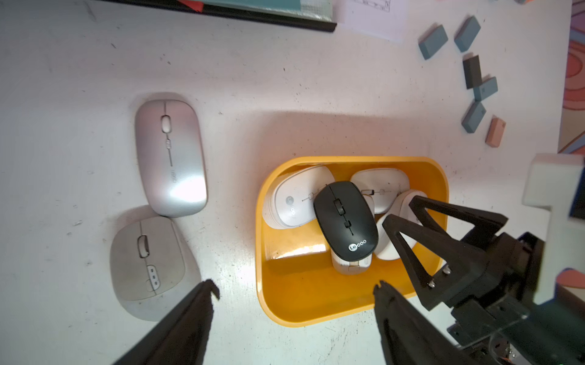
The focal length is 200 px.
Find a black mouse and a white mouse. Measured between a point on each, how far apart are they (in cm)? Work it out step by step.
Black mouse: pixel (344, 214), depth ~ 22.2 cm
White mouse: pixel (153, 265), depth ~ 19.0 cm
Gap across the image ~ 19.0 cm
Depth gap = 22.2 - 19.0 = 3.2 cm
Straight-line distance = sqrt(gap across the image**2 + depth gap**2) = sqrt(19.0**2 + 3.2**2) = 19.3 cm
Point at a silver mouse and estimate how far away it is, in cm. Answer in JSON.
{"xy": [169, 151], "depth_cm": 19.5}
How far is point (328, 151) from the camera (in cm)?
27.2
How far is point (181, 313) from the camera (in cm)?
7.5
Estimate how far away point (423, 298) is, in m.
0.183
